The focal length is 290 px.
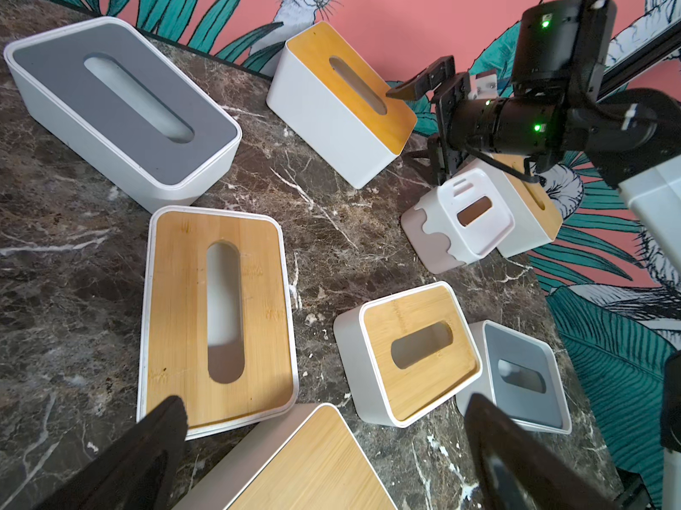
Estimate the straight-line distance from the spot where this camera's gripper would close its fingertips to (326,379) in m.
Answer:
0.257

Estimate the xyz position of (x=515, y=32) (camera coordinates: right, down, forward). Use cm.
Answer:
(31.4, -37.8, 52.9)

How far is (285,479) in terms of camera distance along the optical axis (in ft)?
0.641

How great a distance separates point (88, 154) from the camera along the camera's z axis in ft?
0.857

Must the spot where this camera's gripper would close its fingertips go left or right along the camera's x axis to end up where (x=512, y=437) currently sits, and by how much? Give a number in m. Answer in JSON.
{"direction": "right", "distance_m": 0.050}

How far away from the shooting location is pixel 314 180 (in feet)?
1.435

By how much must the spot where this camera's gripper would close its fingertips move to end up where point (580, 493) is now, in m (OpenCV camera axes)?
(0.054, -0.003, -0.034)

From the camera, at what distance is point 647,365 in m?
0.607

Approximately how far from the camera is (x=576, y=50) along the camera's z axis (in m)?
0.259

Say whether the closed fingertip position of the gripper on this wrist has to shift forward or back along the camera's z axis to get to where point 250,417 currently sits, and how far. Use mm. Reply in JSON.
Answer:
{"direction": "forward", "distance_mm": 131}

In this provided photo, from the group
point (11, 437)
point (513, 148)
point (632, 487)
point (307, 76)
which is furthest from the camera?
point (632, 487)

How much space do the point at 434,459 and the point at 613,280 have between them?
1.870 feet

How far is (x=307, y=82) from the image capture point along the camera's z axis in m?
0.382

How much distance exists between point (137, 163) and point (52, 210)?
9.2 centimetres

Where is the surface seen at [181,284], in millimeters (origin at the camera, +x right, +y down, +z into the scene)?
(-134, 23, 233)

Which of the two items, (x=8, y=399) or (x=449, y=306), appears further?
(x=449, y=306)

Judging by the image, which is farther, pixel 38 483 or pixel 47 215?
pixel 47 215

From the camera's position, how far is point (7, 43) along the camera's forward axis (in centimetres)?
27.1

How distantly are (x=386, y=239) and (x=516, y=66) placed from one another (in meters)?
0.260

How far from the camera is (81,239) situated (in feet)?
0.827

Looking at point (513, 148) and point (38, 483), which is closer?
point (38, 483)

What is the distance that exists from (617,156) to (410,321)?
0.238 m

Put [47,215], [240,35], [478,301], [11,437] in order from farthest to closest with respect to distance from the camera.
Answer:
[478,301]
[240,35]
[47,215]
[11,437]

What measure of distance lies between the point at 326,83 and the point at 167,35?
26.0 cm

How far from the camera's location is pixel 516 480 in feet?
0.253

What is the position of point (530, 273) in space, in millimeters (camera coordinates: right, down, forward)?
(438, 40, 697)

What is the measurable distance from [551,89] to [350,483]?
1.202ft
